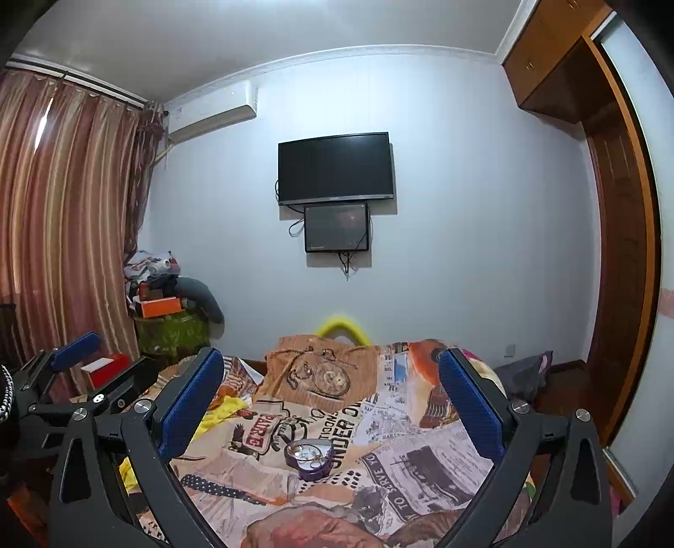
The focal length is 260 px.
### Guess how far point <528, 391> is from the lens.
1.15 metres

### Depth-wise, point <524, 420> or point <388, 221>: which comes first?
point <524, 420>

### Determine the distance from point <236, 321> to point <498, 250>.
1.91 metres

